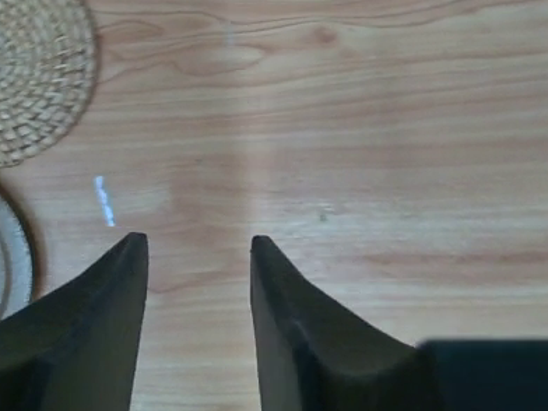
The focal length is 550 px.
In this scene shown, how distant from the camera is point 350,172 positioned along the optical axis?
0.270 m

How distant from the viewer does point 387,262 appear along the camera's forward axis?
275 mm

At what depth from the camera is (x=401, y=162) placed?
0.891 feet

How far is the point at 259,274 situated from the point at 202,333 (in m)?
0.160

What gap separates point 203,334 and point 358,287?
0.080m

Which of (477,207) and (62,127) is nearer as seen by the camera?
(62,127)

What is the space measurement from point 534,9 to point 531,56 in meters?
0.023

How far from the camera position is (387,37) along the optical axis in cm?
26.7

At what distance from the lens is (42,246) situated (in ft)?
0.862

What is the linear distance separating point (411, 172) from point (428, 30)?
7.0 cm

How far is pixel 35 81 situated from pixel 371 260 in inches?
7.33

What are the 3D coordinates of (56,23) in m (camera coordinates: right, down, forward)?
(-0.105, -0.088, 0.250)

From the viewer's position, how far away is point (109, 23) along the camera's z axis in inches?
10.01

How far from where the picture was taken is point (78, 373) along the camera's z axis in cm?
7.8

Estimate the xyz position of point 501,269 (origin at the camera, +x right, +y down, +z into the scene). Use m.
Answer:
(0.111, 0.031, 0.279)

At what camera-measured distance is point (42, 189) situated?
0.854 ft

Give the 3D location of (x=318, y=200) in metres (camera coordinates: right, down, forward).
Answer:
(0.021, -0.003, 0.270)

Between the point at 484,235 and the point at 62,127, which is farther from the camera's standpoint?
the point at 484,235

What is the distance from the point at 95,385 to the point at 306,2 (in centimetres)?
22.1

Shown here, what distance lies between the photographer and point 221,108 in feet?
0.863
